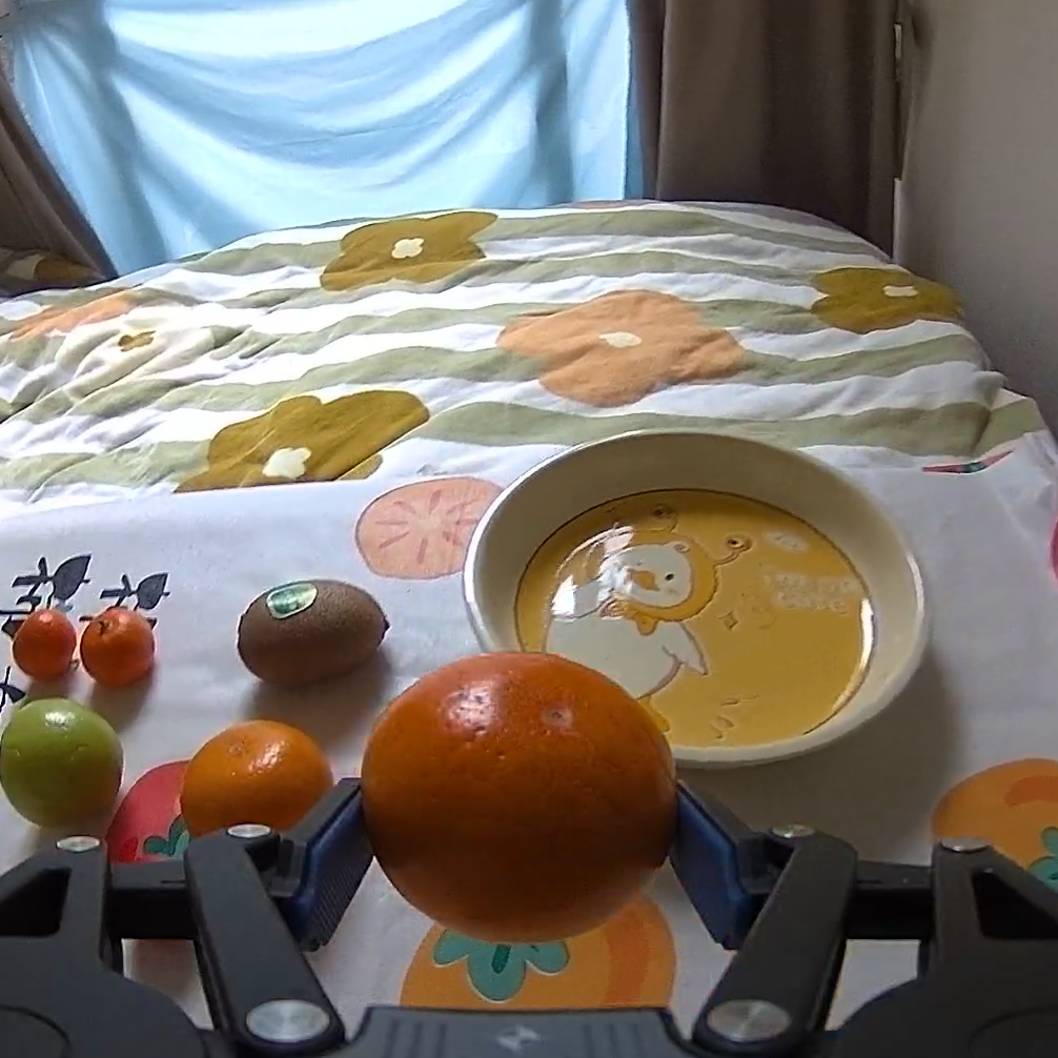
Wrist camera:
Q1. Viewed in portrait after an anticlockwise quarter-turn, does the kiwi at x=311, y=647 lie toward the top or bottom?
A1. bottom

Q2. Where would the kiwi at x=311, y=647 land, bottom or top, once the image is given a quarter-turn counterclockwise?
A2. bottom

